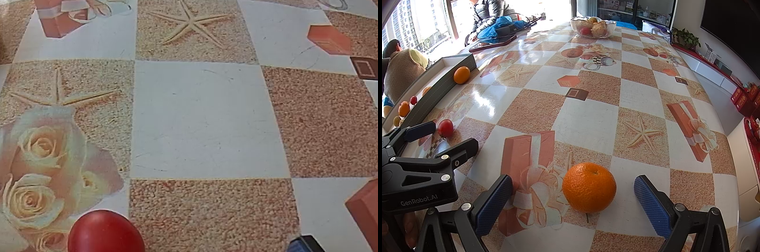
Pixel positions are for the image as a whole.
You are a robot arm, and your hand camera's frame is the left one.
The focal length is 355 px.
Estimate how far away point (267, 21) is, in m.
0.195
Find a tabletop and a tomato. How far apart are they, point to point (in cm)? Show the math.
Tabletop: pixel (203, 122), depth ~ 14.7 cm
Tomato: pixel (106, 246), depth ~ 9.8 cm
Gap in the image plane ~ 5.3 cm
Depth gap = 14.7 - 9.8 = 4.9 cm
Straight-line distance = sqrt(gap in the image plane**2 + depth gap**2) = sqrt(5.3**2 + 4.9**2) = 7.2 cm
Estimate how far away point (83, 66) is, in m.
0.169
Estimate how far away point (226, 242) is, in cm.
11.5
